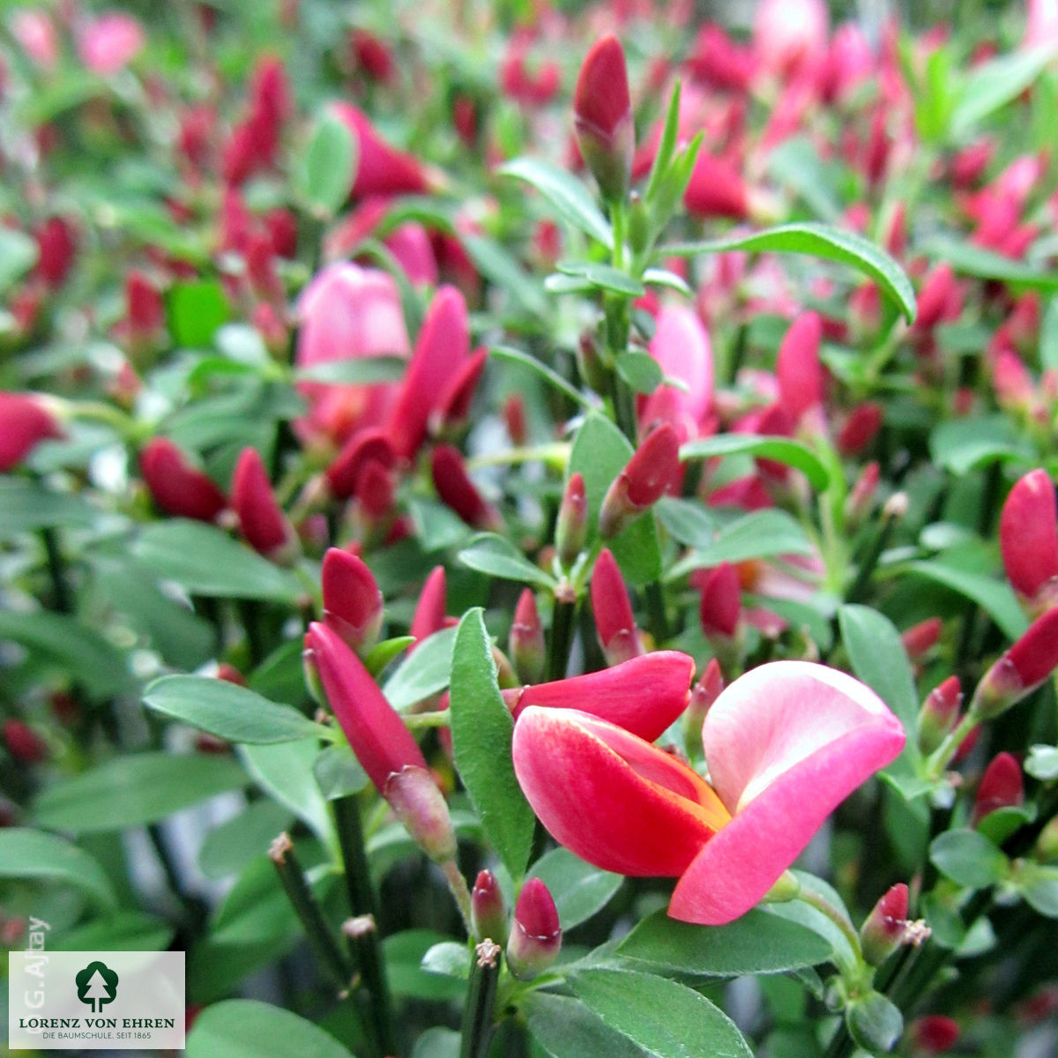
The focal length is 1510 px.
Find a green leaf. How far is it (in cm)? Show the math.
Location: (487, 745)
Edge pixels: (464, 615), (514, 876)
Apparent size = sqrt((514 - 464)**2 + (876 - 615)**2) = 266 px
Real size ~ 1.5 cm
Distance from the camera = focal length * real size / apparent size = 1510 * 1.5 / 266 = 8.5 cm
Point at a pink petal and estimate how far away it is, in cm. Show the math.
Location: (778, 778)
Edge pixels: (694, 921), (840, 672)
Apparent size = sqrt((840 - 694)**2 + (921 - 672)**2) = 289 px
Real size ~ 1.6 cm
Distance from the camera = focal length * real size / apparent size = 1510 * 1.6 / 289 = 8.4 cm
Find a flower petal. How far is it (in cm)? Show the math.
Location: (613, 793)
Edge pixels: (515, 733), (699, 847)
Apparent size = sqrt((699 - 515)**2 + (847 - 733)**2) = 216 px
Real size ~ 1.2 cm
Distance from the camera = focal length * real size / apparent size = 1510 * 1.2 / 216 = 8.4 cm
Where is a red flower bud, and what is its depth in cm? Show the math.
Location: (605, 116)
Edge pixels: (599, 40), (612, 199)
Apparent size = sqrt((612 - 599)**2 + (199 - 40)**2) = 160 px
Real size ~ 1.1 cm
Distance from the camera = focal length * real size / apparent size = 1510 * 1.1 / 160 = 10.4 cm
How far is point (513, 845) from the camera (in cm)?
8.9
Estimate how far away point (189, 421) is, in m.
0.139
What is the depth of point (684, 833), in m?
0.084
